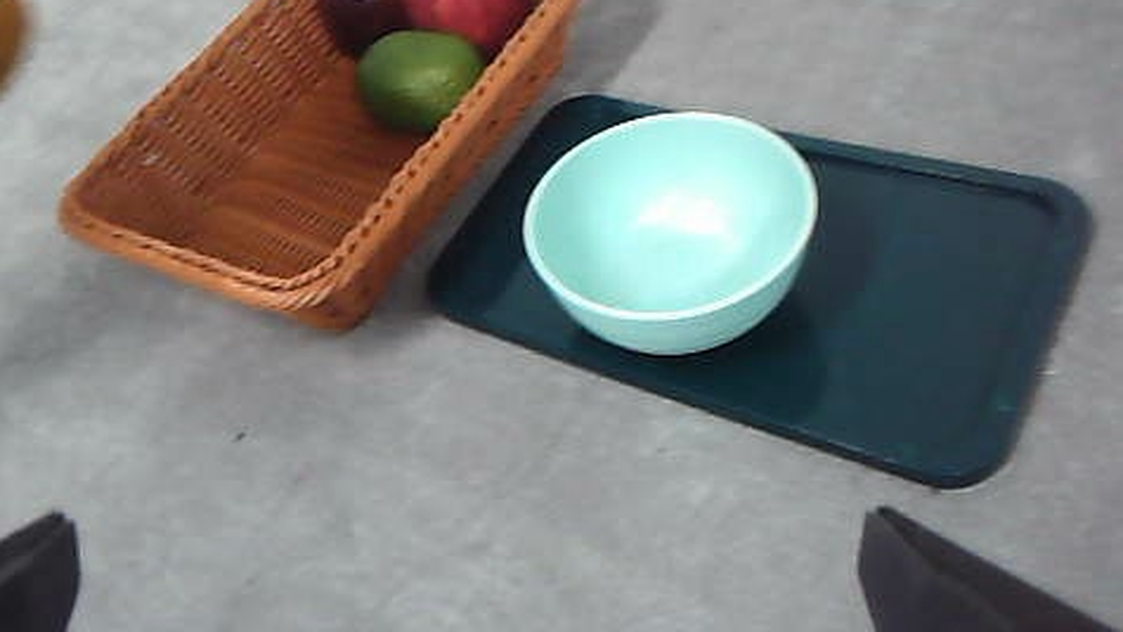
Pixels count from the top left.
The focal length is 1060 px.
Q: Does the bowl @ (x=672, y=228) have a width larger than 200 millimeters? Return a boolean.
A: false
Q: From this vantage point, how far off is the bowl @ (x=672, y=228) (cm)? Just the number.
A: 49.5
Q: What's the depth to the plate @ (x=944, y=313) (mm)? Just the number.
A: 444
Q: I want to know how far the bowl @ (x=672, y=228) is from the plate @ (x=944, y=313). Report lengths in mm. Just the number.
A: 121
